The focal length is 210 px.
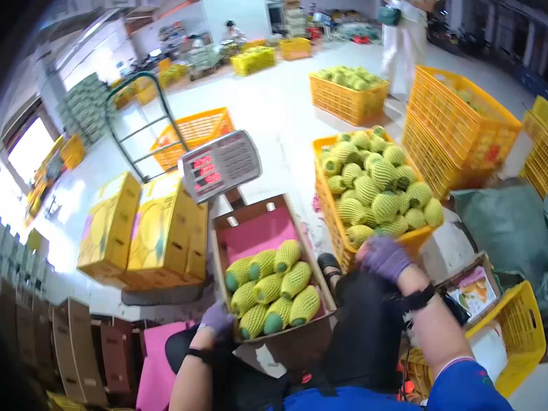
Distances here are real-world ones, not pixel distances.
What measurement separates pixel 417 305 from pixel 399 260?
0.10m

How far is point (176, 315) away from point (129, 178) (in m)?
0.72

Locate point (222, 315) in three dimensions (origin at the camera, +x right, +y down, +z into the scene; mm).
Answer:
(-134, 262, 454)

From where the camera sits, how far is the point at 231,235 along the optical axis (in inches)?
29.38

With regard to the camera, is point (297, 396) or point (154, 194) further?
point (154, 194)

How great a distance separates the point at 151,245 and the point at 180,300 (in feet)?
1.16

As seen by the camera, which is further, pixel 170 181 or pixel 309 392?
pixel 170 181

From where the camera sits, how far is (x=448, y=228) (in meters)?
0.82

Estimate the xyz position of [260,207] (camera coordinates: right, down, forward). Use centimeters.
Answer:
(-4.9, 0.8, 73.9)

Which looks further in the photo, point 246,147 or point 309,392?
point 246,147

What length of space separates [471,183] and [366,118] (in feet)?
3.02

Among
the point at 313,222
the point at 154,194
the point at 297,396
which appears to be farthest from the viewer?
the point at 313,222

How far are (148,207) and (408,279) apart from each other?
2.988 feet

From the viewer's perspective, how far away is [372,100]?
4.334 ft

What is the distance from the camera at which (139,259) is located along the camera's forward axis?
64.3 centimetres

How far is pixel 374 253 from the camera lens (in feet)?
1.18

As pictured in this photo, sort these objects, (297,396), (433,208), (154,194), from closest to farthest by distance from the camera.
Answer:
(297,396)
(433,208)
(154,194)

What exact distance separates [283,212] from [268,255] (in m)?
0.19

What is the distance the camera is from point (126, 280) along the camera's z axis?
71.7 cm

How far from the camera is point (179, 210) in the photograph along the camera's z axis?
765mm

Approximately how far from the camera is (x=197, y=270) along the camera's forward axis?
759 mm

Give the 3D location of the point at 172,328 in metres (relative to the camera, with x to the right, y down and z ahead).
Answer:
(-0.415, 0.461, 0.648)

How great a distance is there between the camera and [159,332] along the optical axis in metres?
0.64
